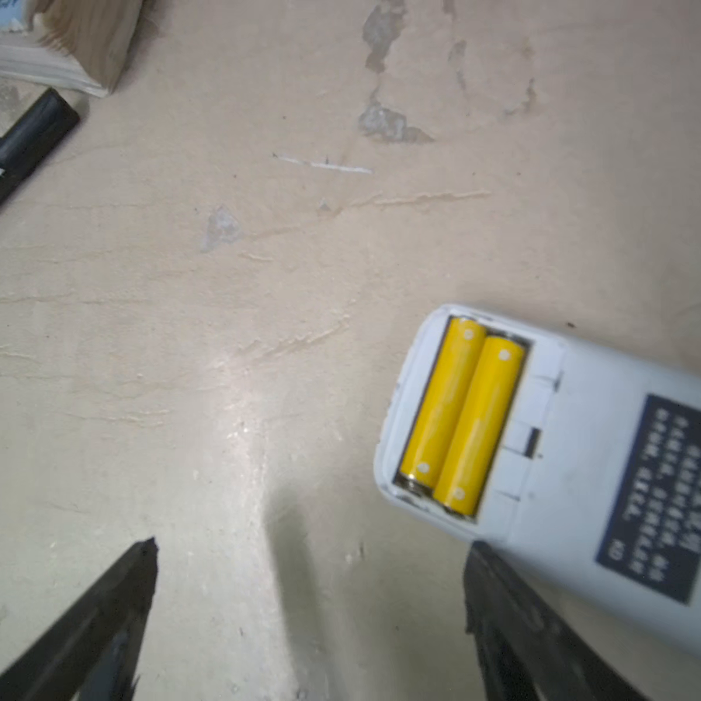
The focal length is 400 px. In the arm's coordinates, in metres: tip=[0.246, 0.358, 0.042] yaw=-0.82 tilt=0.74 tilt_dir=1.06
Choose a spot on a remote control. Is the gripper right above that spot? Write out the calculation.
Remote control: at (665, 485)
Spot straight below the gripper: (329, 544)
Error right in the picture: about 0.079 m
Error up in the picture: about 0.020 m
Picture right, in the arm's axes = (cos(yaw), sin(yaw)) = (cos(-0.82), sin(-0.82)) = (0.682, -0.731)
Picture up, in the arm's axes = (-sin(yaw), cos(yaw)) = (0.731, 0.682)
Move = error right * picture right + error up * picture up = 0.079 * (0.682, -0.731) + 0.020 * (0.731, 0.682) = (0.068, -0.044) m
Target = tip + move = (0.246, 0.358) + (0.068, -0.044) = (0.314, 0.314) m
Length of the move = sqrt(0.068^2 + (-0.044)^2) = 0.081 m
Lined up (within 0.02 m)? 0.081 >= 0.02, so no
